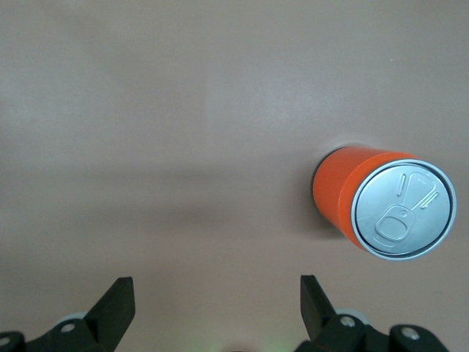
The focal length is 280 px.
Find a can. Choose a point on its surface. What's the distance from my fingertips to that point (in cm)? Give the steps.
Where the fingertips would meet: pixel (217, 280), depth ≈ 16.4 cm
Can: pixel (388, 199), depth ≈ 43.6 cm
Ahead = object depth - fingertip depth = 43.6 - 16.4 = 27.2 cm
Right of the fingertips ≈ 24.6 cm
Down from the fingertips ≈ -2.5 cm
Distance = sqrt(ahead^2 + right^2 + down^2) = sqrt(27.2^2 + 24.6^2 + (-2.5)^2) = 36.8 cm
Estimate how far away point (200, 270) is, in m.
0.683
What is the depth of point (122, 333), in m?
0.152
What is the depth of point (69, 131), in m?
0.629
